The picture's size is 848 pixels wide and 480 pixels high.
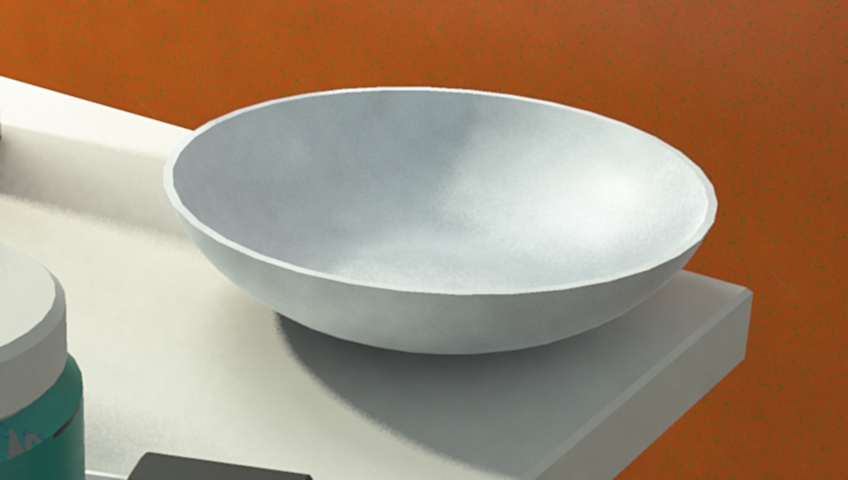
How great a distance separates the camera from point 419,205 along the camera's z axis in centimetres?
69.7

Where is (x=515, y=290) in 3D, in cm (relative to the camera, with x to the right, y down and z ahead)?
(2.7, 1.5, 55.1)

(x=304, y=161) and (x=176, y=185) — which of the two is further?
(x=304, y=161)

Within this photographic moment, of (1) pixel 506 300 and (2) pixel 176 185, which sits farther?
(2) pixel 176 185

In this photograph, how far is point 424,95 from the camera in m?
0.711

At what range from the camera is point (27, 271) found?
37.0cm

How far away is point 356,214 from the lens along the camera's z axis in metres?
0.689

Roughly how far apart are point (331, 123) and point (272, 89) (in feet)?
0.857

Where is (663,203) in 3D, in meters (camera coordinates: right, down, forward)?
(0.083, -0.013, 0.657)

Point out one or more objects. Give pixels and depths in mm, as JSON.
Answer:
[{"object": "bowl", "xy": [438, 214], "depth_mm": 695}]

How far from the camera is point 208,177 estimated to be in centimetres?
65.4

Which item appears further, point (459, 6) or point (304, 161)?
point (459, 6)

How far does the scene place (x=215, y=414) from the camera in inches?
22.19

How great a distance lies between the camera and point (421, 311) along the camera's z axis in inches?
21.75

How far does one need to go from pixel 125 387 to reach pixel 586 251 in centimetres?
17.8

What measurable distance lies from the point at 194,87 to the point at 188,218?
406 millimetres

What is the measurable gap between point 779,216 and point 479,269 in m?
0.217

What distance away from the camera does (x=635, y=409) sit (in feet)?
1.962
